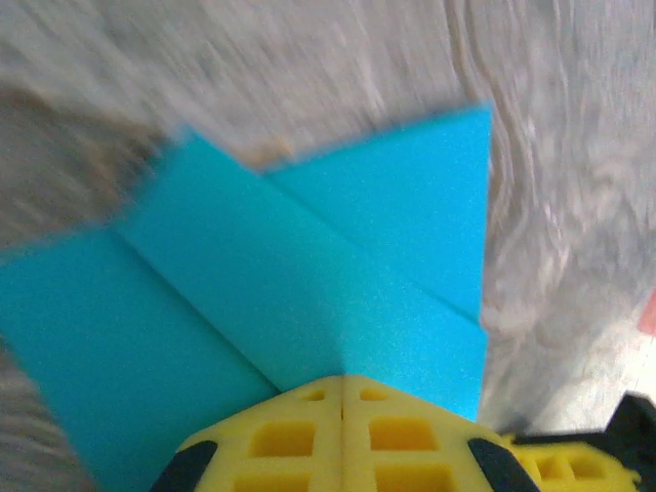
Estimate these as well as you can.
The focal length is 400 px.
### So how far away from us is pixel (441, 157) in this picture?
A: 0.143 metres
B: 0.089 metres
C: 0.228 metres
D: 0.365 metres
B

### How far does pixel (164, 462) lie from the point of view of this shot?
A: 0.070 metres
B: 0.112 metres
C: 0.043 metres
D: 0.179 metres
A

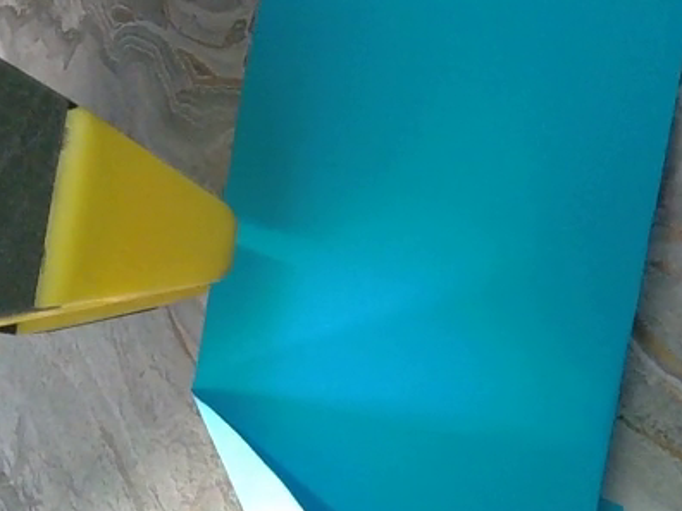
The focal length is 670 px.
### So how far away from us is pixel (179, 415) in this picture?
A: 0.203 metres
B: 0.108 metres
A

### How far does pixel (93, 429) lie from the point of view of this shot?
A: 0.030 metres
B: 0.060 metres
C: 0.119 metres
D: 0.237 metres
D

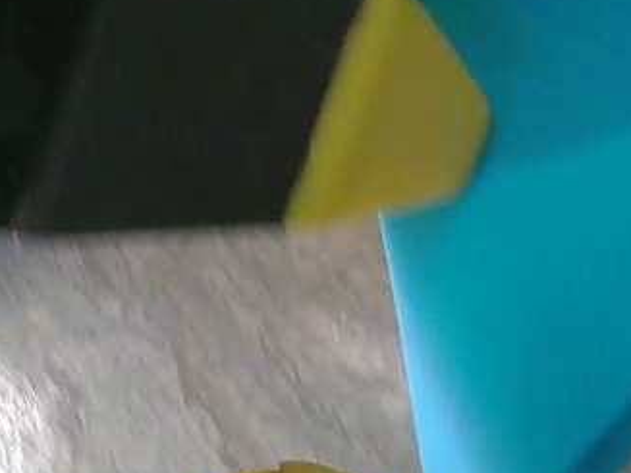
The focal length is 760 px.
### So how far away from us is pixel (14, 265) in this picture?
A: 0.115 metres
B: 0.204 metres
B

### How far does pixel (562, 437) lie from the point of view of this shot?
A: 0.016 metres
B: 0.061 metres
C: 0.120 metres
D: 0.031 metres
C

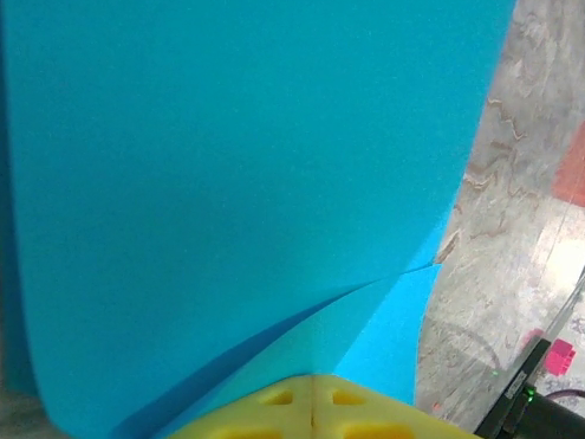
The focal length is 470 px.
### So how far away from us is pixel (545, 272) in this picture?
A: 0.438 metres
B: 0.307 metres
B

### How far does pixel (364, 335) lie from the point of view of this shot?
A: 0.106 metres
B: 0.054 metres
A

